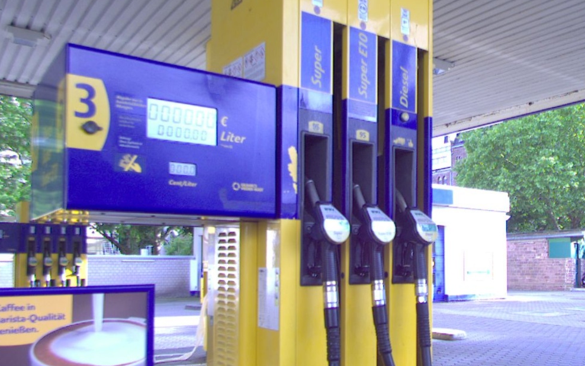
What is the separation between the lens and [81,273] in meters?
7.87

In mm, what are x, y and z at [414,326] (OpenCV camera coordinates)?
(2268, 2560, 10589)

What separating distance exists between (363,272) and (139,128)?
64.5ft

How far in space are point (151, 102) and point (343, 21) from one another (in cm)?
51

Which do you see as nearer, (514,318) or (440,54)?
(440,54)

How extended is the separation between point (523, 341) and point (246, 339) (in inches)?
200

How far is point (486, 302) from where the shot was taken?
21.6 meters

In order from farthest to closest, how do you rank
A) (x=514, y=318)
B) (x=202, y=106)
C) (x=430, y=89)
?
1. (x=514, y=318)
2. (x=430, y=89)
3. (x=202, y=106)

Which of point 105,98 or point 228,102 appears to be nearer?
point 105,98

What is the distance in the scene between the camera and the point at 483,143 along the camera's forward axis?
1527 inches

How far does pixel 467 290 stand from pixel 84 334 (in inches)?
711

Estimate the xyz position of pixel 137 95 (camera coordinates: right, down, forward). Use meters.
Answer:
(-0.31, -0.17, 1.30)

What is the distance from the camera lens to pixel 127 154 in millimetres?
1276

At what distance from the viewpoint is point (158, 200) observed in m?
1.50

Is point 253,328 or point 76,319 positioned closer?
point 76,319

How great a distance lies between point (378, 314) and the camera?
33.4 feet

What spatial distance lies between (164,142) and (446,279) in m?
22.3

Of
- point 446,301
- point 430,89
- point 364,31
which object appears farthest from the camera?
point 446,301

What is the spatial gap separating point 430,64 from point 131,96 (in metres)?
0.83

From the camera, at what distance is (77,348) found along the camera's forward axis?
8196mm

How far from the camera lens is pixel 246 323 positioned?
8.81 m

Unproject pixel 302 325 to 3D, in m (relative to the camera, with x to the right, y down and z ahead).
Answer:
(0.24, 3.27, 13.98)

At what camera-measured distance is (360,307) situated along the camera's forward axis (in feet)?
34.1
